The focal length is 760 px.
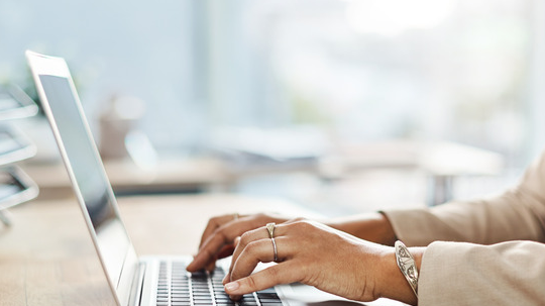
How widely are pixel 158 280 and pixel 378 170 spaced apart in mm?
2316

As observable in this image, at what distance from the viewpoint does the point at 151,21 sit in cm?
373

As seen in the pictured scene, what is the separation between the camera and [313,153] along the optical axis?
10.3 feet

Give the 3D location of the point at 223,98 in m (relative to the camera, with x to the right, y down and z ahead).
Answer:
(-0.25, -0.28, 3.87)

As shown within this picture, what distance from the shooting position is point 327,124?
3.95 m

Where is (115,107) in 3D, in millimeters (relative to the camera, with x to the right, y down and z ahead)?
(-687, -199, 3340)

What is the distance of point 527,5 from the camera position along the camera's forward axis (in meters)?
3.64

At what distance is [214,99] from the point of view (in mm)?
3869

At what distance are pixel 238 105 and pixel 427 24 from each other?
106cm

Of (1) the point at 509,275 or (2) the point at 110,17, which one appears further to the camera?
(2) the point at 110,17

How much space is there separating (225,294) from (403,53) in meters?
3.13

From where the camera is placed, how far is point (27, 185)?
5.55 feet

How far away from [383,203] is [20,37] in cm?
191

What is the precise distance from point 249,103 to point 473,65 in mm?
1178

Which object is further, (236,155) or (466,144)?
(466,144)

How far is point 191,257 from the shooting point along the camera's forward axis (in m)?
1.25

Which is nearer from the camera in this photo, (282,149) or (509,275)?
(509,275)

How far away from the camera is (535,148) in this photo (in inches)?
143

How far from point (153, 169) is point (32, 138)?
70 centimetres

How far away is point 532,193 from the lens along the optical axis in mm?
1312

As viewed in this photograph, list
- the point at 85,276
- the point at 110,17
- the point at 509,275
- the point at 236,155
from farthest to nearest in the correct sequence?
1. the point at 110,17
2. the point at 236,155
3. the point at 85,276
4. the point at 509,275

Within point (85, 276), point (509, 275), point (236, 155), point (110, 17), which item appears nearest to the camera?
point (509, 275)

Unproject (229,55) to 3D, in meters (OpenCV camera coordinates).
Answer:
(-0.22, -0.50, 3.85)
